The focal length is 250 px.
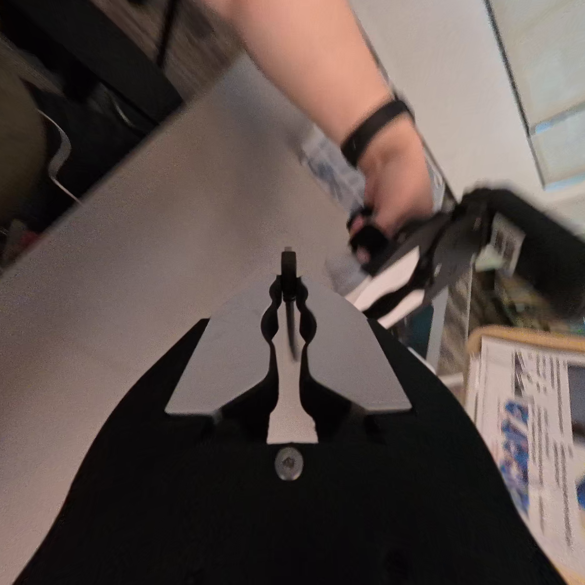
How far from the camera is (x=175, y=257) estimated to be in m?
0.285

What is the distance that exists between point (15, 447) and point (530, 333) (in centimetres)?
68.6

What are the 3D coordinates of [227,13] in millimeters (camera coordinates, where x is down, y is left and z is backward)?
(-269, 63, -237)

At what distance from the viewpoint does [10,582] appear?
0.185 metres

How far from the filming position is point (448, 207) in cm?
287.6

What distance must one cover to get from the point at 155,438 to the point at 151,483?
12 millimetres

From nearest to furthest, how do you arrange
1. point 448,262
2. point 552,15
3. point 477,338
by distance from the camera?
point 448,262 < point 477,338 < point 552,15

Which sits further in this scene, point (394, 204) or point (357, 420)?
point (394, 204)

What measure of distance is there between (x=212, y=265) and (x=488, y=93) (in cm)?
301.3

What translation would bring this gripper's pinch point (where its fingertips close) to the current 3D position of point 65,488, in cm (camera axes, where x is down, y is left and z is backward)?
(17.4, 19.2, -6.4)

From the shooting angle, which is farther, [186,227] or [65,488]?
[186,227]

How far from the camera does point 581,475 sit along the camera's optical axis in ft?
1.062

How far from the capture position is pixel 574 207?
247.2cm

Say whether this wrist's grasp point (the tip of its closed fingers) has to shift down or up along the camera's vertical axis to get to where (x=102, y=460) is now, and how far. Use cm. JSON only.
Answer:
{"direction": "down", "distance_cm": 4.5}

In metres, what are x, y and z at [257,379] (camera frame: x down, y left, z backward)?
(0.025, 0.010, -0.072)

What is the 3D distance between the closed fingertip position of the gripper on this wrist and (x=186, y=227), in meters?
0.210

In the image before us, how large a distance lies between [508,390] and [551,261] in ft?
1.223

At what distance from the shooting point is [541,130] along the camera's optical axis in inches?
86.92

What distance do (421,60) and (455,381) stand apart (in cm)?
273.5

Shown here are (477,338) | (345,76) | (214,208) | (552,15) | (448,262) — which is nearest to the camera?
(448,262)

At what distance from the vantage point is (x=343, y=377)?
7.3 cm

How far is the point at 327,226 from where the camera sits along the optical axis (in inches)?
17.77

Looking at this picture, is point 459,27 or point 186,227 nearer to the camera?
point 186,227

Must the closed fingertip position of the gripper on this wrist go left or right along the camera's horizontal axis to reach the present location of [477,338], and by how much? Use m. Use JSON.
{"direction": "right", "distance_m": 0.350}

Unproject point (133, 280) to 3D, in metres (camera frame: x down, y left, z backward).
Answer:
(-0.013, 0.166, -0.257)

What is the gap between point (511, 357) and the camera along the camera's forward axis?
42.4 centimetres

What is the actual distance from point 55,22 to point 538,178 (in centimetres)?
361.7
